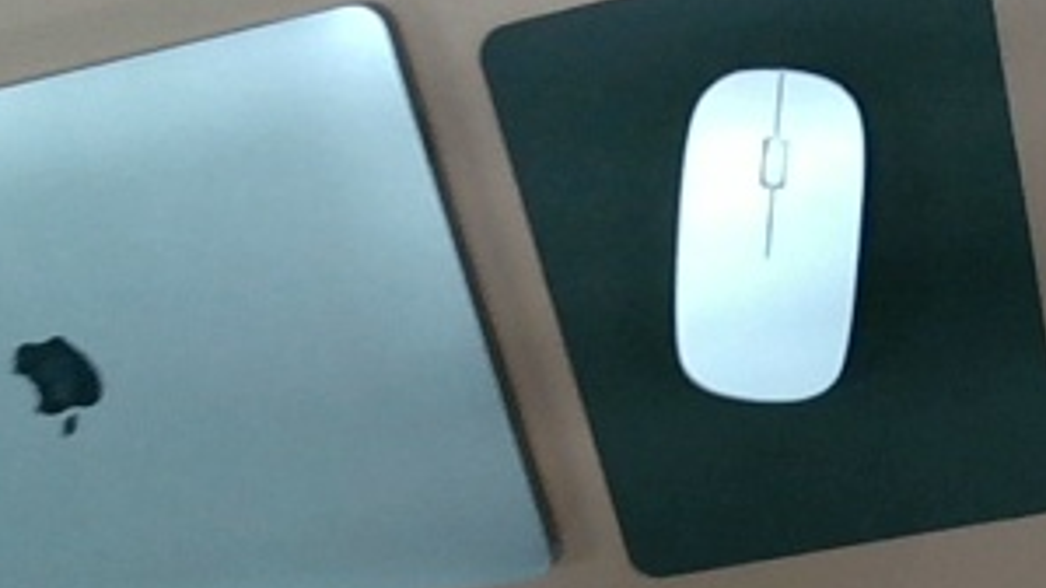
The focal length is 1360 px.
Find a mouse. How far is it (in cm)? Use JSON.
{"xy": [774, 134], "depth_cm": 42.7}
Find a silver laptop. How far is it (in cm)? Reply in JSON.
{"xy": [99, 355], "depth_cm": 47.5}
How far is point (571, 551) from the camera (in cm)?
50.3
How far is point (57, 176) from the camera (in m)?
0.452
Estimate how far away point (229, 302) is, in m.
0.465
